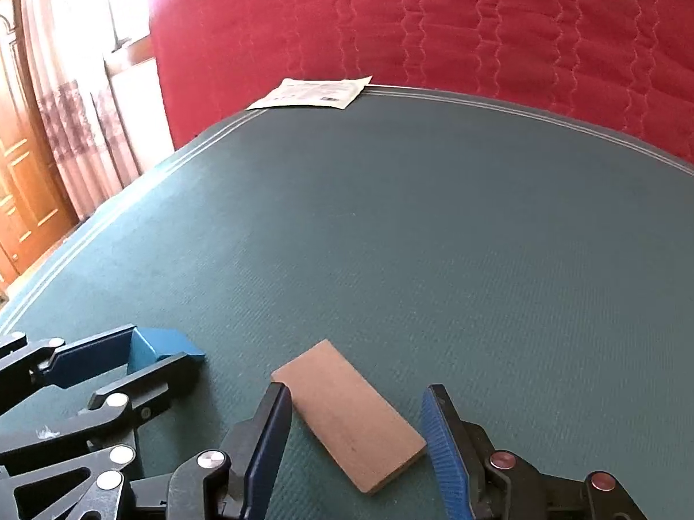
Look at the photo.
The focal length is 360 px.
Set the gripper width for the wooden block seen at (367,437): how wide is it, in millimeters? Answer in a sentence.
The real-world width of the wooden block seen at (367,437) is close to 26 millimeters.
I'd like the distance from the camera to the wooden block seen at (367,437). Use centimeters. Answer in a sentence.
In camera coordinates, the wooden block seen at (367,437) has a depth of 11.3 centimeters.
